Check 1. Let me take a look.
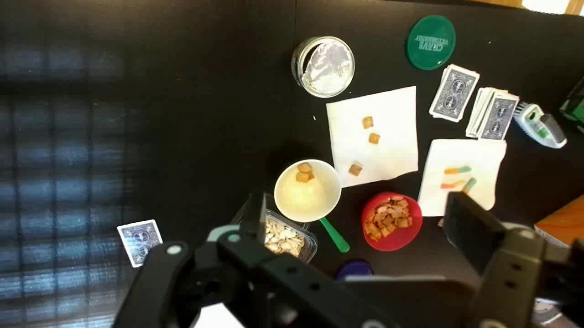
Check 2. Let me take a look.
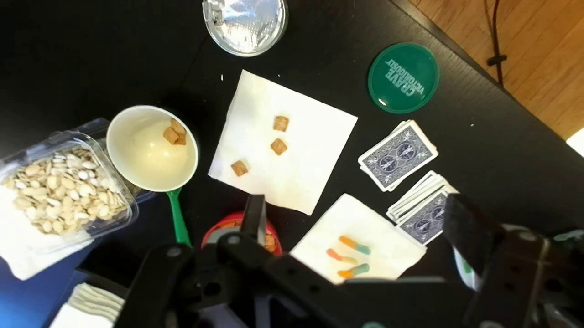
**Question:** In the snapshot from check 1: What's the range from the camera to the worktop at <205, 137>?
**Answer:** 56.1cm.

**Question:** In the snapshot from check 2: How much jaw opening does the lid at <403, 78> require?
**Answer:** 8.9cm.

